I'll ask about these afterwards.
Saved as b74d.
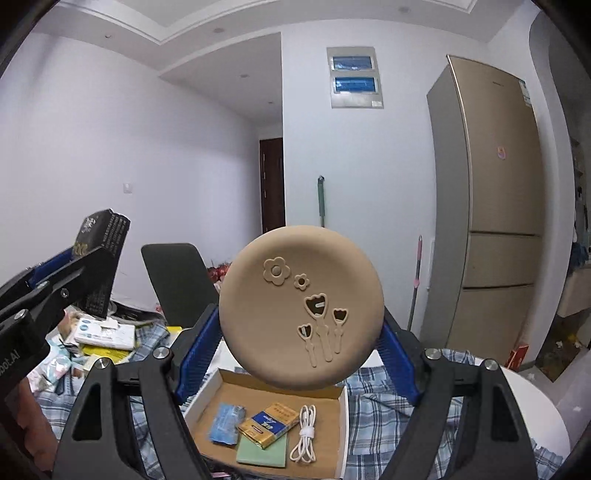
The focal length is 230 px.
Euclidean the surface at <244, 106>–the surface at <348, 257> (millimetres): 3500
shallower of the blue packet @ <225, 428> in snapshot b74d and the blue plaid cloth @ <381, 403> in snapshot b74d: blue packet
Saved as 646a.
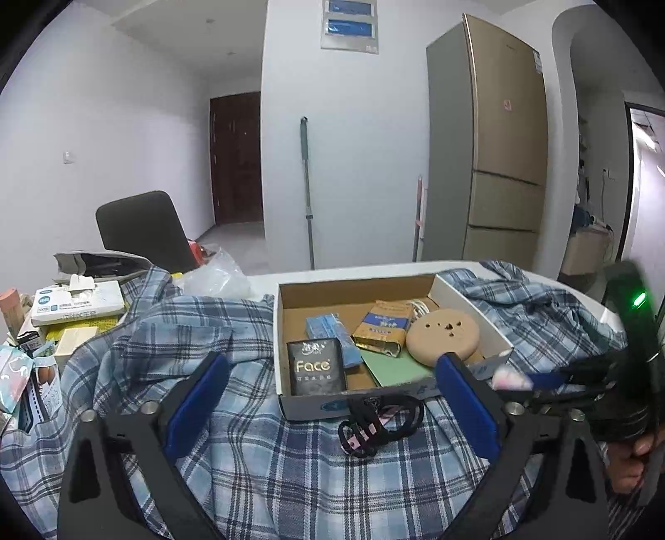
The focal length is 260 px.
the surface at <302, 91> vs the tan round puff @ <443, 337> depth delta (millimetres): 827
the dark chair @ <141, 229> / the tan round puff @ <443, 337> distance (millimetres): 909
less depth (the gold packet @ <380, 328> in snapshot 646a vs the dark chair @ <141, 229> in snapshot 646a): gold packet
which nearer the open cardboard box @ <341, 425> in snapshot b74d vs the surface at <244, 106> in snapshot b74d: open cardboard box @ <341, 425> in snapshot b74d
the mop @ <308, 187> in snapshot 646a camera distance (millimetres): 1284
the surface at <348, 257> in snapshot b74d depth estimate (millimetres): 98
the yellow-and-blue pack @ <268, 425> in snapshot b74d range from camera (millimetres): 261
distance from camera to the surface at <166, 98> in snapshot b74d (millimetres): 1610
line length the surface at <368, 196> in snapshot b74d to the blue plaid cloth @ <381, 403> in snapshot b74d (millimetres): 1142
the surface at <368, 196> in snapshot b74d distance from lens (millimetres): 1259
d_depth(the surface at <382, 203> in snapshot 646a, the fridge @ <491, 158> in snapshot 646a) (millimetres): 538
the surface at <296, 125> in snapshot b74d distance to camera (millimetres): 1266
